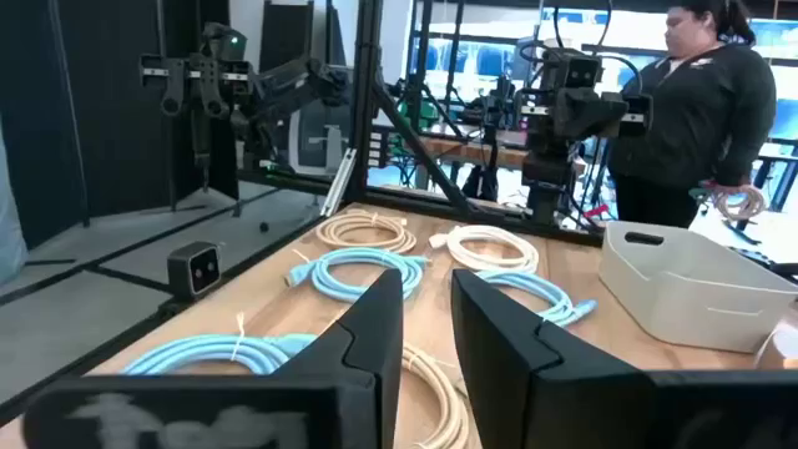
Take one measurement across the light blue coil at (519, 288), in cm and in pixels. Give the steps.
Physical size ≈ 13.8 cm
Endpoints: (480, 272), (583, 315)
Size in pixels = √((583 - 480)² + (315 - 272)²) = 112 px
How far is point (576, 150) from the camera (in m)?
0.700
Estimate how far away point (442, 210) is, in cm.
78.4
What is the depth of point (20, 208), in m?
2.024
